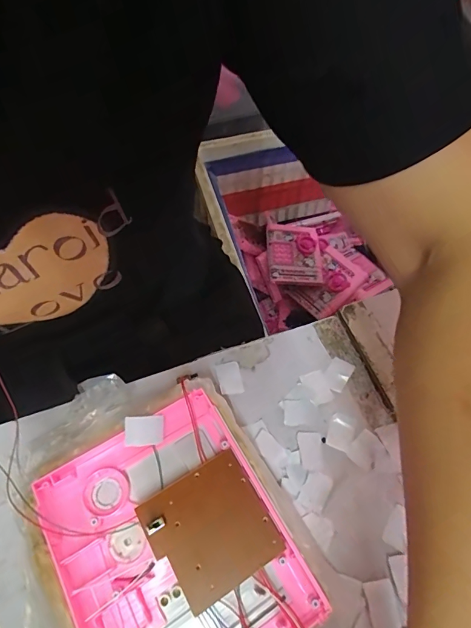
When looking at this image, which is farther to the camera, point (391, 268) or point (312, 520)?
point (312, 520)

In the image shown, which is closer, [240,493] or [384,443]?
[240,493]

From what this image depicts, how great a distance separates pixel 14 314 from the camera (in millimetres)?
259

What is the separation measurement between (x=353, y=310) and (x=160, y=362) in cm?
20.3

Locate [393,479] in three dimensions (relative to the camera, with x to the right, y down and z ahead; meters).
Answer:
(0.124, 0.131, 0.314)

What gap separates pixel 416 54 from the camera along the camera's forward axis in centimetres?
17.8

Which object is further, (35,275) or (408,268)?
(35,275)

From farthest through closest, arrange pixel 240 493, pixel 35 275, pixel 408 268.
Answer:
pixel 240 493 → pixel 35 275 → pixel 408 268

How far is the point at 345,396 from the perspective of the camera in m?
0.350

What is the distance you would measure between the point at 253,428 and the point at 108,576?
14.2 cm

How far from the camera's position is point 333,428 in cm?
33.3

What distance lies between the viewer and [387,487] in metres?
0.311

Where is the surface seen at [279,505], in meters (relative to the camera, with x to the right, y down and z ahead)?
(0.030, 0.132, 0.274)

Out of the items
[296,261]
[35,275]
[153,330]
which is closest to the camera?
[35,275]

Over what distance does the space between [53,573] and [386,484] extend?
24.1 cm

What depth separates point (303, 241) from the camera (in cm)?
97.6

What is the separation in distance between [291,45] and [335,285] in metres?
0.762

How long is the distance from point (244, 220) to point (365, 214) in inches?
36.32

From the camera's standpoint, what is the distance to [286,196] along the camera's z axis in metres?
1.045

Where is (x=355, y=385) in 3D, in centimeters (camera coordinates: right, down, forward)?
(10.7, 6.4, 35.4)

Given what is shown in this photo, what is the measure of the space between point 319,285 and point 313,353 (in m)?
0.618

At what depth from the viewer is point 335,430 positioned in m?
0.332

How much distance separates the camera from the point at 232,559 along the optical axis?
255mm
